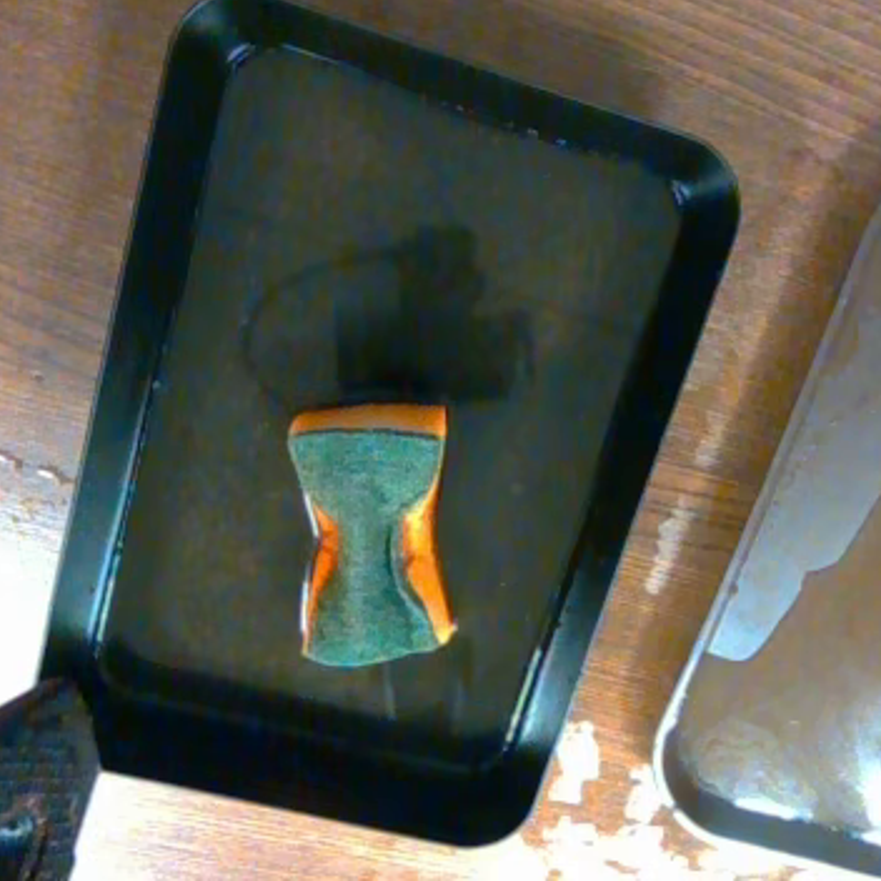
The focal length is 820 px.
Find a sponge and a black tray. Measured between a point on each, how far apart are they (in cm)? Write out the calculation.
Sponge: pixel (366, 446), depth ≈ 28.1 cm
Black tray: pixel (429, 234), depth ≈ 30.0 cm
Gap across the image ≈ 8.1 cm
Depth gap = 30.0 − 28.1 = 1.9 cm
Distance = √(gap across the image² + depth gap²) = √(8.1² + 1.9²) = 8.3 cm
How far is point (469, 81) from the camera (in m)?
0.27
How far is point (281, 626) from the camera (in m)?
0.33
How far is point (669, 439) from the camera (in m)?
0.33
